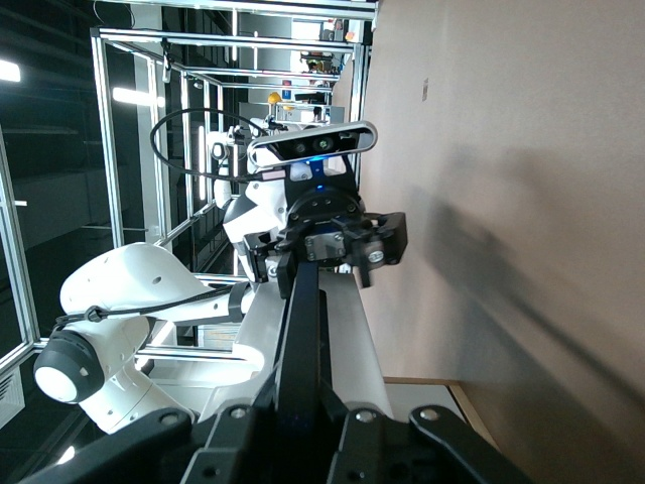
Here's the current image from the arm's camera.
Q1. With the bar located at (x=303, y=322) as zero, what's the depth of the spot at (x=295, y=221), in cm? A rough figure will do.
A1. ~13 cm

Q2. The spot at (x=492, y=84) to the bar located at (x=303, y=322), how far, in cm? A rough figure will do.
A2. ~29 cm

Q3. Tell me the distance from the viewpoint to the spot at (x=314, y=140). (in cm) A rough figure will do.
A3. ~30 cm

